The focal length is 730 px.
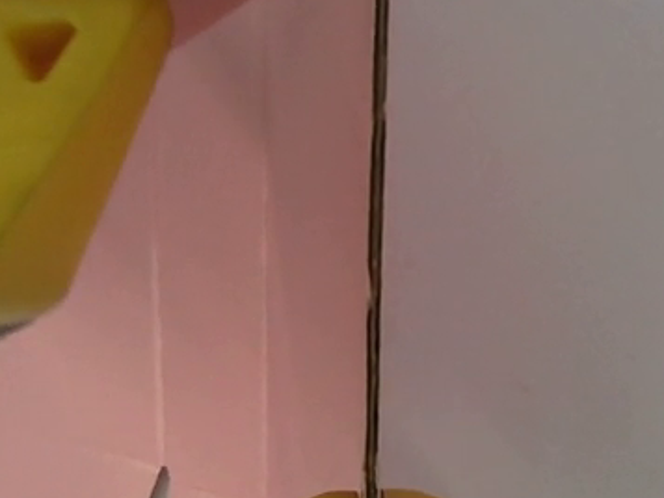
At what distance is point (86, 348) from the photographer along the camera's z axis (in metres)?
0.246

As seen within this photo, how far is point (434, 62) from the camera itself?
210mm

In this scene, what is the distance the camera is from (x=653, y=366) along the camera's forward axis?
7.61 inches

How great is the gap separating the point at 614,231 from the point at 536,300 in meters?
0.028

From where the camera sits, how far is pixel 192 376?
234mm

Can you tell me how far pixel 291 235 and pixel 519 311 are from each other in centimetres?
7.2

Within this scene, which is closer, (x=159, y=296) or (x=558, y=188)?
(x=558, y=188)

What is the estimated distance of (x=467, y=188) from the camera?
0.208 metres

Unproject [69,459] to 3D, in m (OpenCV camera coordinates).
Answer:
(-0.089, 0.072, 0.250)

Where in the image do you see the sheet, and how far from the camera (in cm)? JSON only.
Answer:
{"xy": [233, 333], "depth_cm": 22.9}

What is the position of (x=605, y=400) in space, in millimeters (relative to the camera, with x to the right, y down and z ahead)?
(76, 42, 197)

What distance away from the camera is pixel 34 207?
2.47 inches

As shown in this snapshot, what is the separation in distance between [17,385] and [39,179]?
0.712 ft

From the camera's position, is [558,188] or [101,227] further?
[101,227]

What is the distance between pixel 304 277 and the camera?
0.222 metres

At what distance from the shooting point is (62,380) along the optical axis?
25.0 centimetres

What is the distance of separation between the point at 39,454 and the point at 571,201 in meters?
0.195
